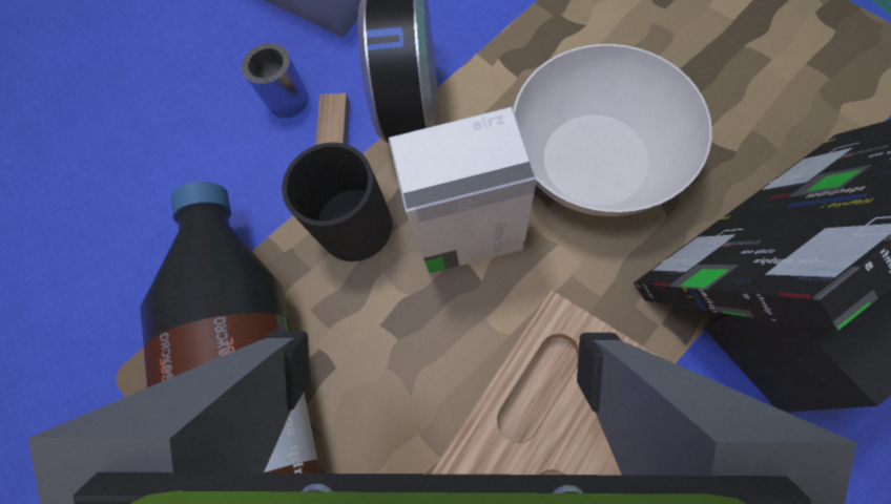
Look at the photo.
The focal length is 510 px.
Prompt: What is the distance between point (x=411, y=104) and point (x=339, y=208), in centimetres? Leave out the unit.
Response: 8

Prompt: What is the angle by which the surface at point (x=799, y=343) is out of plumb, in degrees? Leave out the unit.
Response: 0

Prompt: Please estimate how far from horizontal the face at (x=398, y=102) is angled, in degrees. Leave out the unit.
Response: 63

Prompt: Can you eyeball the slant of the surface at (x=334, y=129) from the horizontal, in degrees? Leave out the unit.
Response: 0

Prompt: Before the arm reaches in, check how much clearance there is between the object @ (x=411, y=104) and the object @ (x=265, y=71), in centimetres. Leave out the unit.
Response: 5

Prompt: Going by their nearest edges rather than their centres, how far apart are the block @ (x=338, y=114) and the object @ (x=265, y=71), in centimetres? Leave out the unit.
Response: 1

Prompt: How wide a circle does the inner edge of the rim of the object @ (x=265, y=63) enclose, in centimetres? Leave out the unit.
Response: 2

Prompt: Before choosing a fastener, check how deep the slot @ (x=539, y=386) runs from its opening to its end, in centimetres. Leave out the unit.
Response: 1

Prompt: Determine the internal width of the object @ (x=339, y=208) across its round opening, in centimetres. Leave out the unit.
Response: 4

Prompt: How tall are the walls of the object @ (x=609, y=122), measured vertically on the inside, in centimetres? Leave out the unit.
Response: 4

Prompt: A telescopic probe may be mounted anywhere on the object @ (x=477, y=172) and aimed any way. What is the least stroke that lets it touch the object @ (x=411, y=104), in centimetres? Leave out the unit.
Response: 3

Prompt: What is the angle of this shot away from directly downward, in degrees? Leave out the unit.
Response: 20

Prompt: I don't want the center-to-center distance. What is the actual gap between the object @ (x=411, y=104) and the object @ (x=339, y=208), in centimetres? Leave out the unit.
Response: 2

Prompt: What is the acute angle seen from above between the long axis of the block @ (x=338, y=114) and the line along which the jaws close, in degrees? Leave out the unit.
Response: 89

